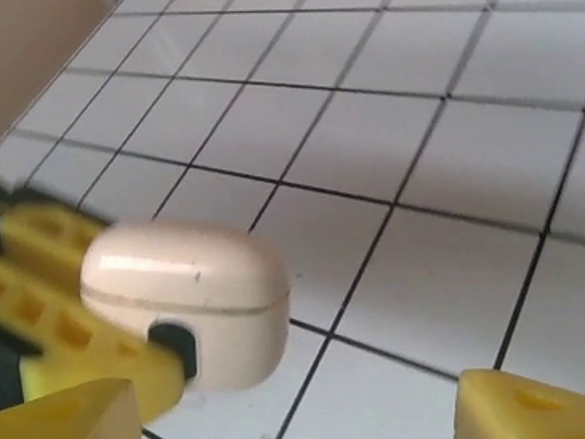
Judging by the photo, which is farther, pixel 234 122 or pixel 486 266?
pixel 234 122

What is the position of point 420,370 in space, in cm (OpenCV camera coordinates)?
(7.1, 8.3, 35.8)

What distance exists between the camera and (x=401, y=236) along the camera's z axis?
1.361ft

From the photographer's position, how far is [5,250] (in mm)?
175

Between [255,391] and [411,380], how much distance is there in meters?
0.097

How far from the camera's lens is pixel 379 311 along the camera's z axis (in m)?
0.391

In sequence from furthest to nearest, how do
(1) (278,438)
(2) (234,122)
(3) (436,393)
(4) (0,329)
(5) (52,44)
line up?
(5) (52,44) → (2) (234,122) → (1) (278,438) → (3) (436,393) → (4) (0,329)

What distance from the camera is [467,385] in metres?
0.089

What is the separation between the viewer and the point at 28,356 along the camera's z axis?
138 mm

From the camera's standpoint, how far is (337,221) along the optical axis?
0.444 meters

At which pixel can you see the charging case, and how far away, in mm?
(188, 294), 151 mm

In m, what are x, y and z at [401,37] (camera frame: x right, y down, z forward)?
(0.093, -0.155, 0.532)

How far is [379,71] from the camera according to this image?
1.697 feet

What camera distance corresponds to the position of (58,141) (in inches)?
26.05

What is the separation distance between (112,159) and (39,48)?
1.031ft

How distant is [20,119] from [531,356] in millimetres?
624

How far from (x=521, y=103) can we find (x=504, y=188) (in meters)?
0.074

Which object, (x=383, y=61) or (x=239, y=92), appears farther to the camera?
(x=239, y=92)
